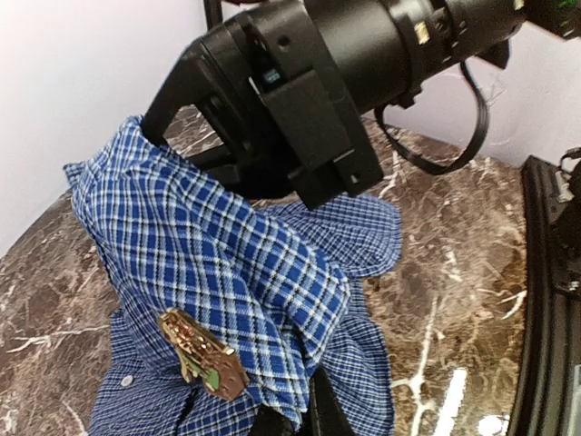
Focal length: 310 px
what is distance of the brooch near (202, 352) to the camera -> Approximately 3.2in
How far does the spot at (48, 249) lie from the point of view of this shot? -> Approximately 14.6in
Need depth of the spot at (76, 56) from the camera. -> Approximately 15.4in
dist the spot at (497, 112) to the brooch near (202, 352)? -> Approximately 23.5in
